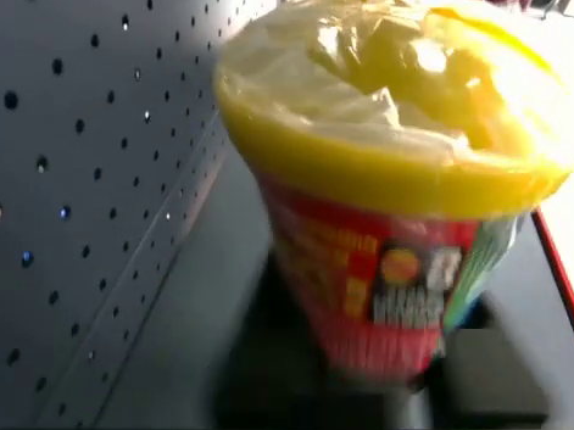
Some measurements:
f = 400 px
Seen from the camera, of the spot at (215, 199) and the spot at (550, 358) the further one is the spot at (215, 199).
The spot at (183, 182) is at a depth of 30.5 cm.
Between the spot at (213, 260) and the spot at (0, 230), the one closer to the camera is the spot at (0, 230).
